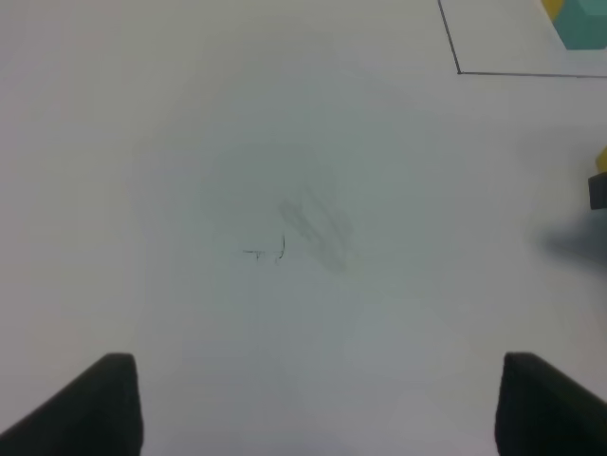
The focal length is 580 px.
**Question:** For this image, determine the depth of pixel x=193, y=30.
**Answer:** roughly 0.494 meters

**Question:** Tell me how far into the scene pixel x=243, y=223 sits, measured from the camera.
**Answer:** roughly 0.391 meters

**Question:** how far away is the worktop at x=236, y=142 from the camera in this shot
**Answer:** roughly 0.430 meters

